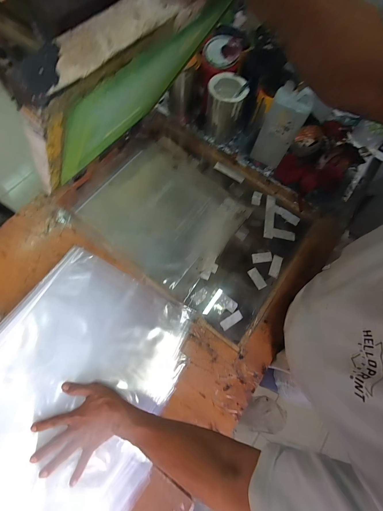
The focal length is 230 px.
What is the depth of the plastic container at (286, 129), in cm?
63.9
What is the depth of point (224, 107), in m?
0.64
